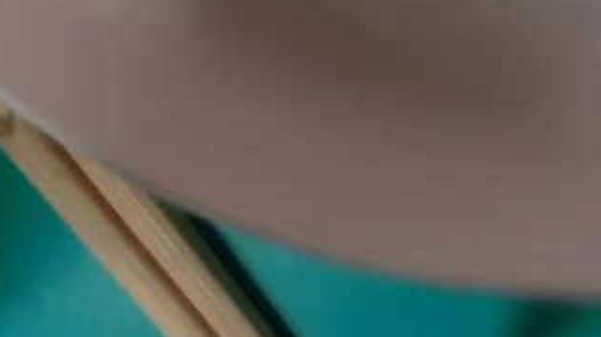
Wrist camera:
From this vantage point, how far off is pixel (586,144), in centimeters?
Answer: 7.9 cm
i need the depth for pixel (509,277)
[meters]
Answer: 0.077 m
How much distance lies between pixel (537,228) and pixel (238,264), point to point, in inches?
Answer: 1.8 in
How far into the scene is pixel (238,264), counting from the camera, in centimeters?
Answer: 9.9 cm
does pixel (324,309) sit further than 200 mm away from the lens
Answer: nope
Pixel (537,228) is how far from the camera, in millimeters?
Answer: 77 mm
